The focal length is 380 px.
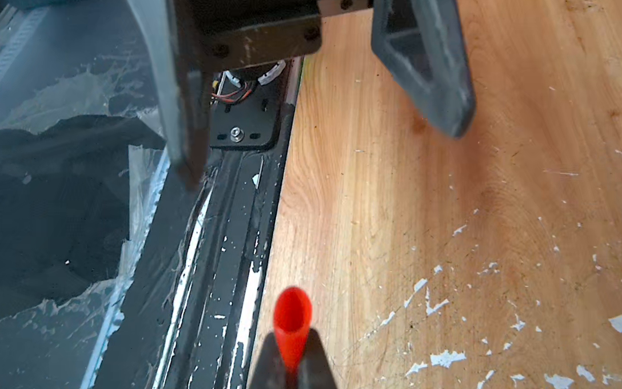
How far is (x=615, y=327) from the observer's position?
25.0 cm

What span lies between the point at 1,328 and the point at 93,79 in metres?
0.279

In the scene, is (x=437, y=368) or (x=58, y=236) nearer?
(x=437, y=368)

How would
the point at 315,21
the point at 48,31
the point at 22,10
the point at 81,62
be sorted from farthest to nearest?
1. the point at 22,10
2. the point at 48,31
3. the point at 81,62
4. the point at 315,21

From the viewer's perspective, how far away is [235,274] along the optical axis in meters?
0.319

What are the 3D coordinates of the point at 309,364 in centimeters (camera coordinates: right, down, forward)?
(-0.1, 3.2, 8.6)

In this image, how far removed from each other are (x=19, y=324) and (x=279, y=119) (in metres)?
0.288

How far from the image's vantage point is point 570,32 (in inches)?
13.31

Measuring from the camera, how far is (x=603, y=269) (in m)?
0.262

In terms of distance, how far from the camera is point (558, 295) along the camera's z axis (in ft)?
0.860

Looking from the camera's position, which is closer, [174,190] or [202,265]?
[202,265]

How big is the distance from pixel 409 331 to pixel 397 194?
9.3 centimetres

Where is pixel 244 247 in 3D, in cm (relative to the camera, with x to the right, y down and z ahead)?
(-5.7, 3.9, 32.7)

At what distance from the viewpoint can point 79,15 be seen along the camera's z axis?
555 mm

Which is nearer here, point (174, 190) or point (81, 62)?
point (174, 190)

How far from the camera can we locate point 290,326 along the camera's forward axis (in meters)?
0.091

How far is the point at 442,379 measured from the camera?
259 mm

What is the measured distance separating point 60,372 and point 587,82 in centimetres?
47.6

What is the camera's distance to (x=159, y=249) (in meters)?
0.344

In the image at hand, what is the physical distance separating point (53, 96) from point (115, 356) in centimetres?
34.5

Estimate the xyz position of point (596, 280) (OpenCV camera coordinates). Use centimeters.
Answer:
(17.8, 4.7, 26.1)

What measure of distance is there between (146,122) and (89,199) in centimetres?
9.5

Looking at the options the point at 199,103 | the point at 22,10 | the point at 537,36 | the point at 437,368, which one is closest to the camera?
the point at 199,103
